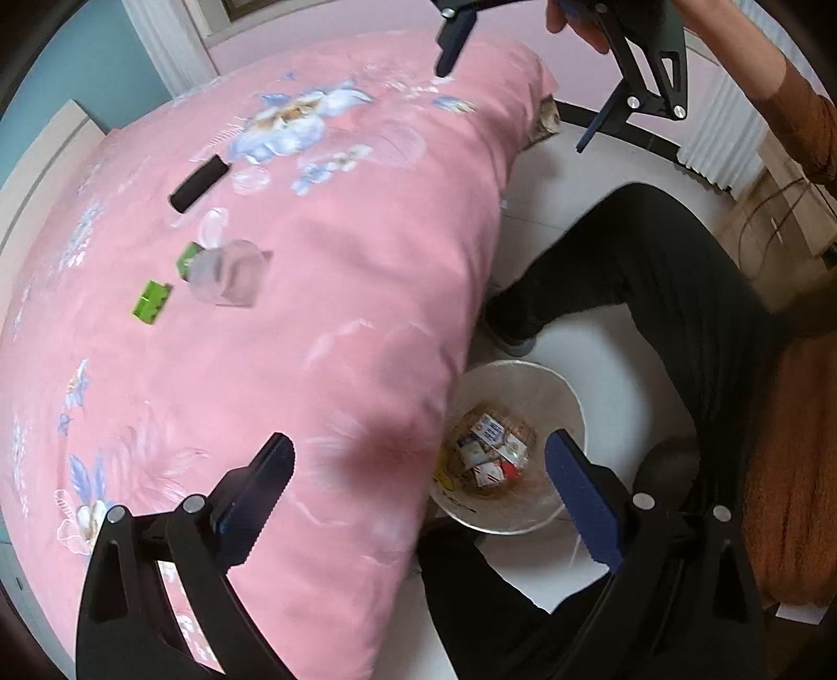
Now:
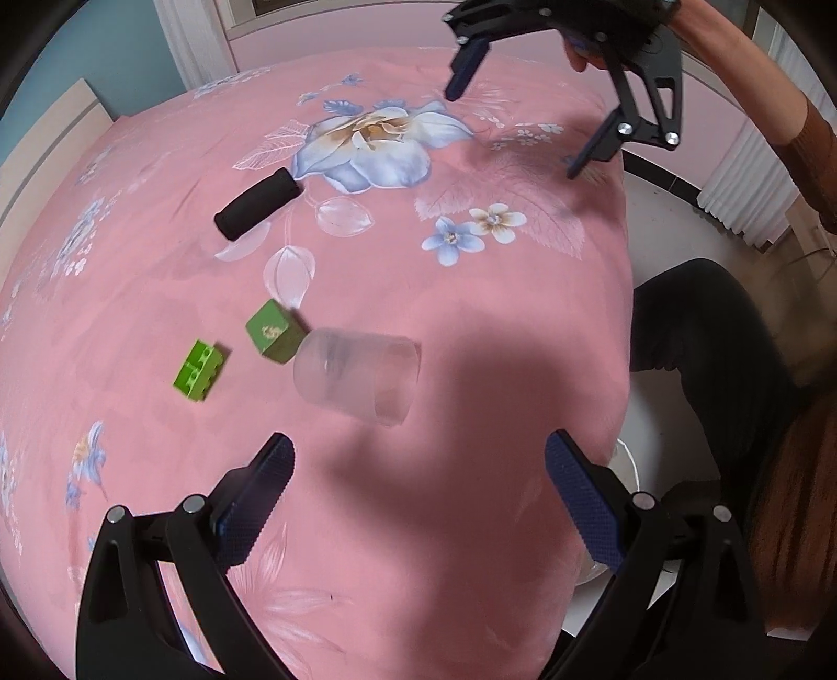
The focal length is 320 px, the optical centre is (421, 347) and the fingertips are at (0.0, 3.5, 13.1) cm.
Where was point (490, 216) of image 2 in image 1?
[346, 154]
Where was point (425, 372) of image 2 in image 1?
[272, 270]
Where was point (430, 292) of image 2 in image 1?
[287, 216]
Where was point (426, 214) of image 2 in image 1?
[302, 165]
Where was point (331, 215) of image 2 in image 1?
[243, 181]
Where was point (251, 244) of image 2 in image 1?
[193, 212]
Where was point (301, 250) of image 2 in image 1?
[221, 209]
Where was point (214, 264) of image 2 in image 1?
[169, 231]
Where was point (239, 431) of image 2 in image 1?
[171, 340]
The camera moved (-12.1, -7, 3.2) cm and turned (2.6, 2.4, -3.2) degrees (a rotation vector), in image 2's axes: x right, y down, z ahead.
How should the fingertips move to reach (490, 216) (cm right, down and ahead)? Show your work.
Same point in image 1: (346, 154)
Lens distortion: too large to triangulate
Depth by eye ≈ 22.2 cm
Right of the camera ≈ 5.2 cm
Down from the camera ≈ -9.9 cm
From the fingertips = (right, down, depth) - fingertips = (5.2, -9.9, 22.2) - (0.0, 3.5, 13.1) = (5.2, -13.4, 9.1) cm
Between the fingers? no
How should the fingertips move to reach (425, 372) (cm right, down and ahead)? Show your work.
Same point in image 1: (272, 270)
Lens distortion: too large to triangulate
Depth by eye ≈ 18.4 cm
Right of the camera = (x - centre x) × depth / focal length = (425 - 421) × 18.4 / 320 = 0.2 cm
Down from the camera = (y - centre y) × depth / focal length = (372 - 347) × 18.4 / 320 = 1.4 cm
From the fingertips = (right, down, depth) - fingertips = (0.2, 1.4, 18.4) - (0.0, 3.5, 13.1) = (0.2, -2.1, 5.3) cm
Between the fingers? no
